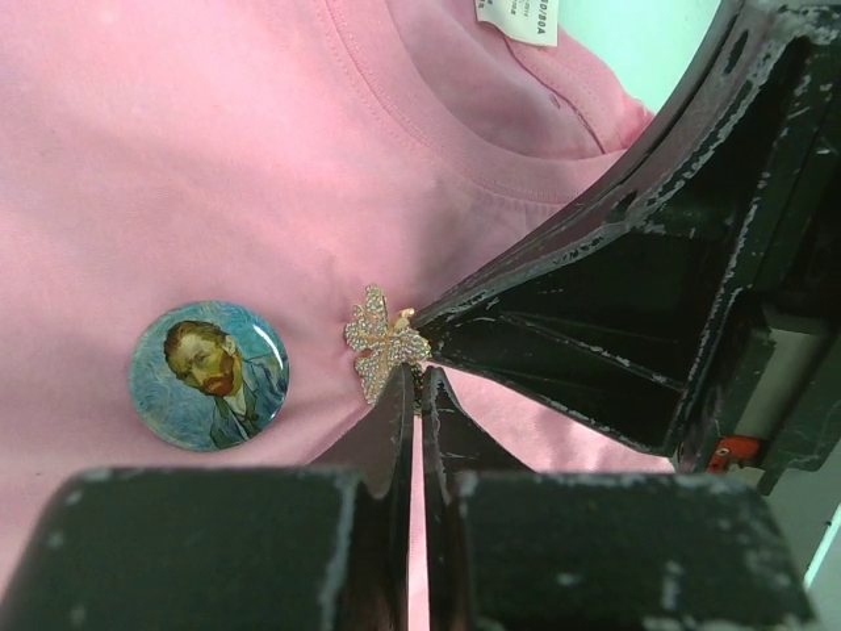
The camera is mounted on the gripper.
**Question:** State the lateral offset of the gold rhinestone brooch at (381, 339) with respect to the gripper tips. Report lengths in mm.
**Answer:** 12mm left

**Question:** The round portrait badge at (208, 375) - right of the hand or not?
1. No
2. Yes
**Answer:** 1.

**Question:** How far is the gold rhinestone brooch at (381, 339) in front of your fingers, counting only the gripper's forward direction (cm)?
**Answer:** 1.8cm

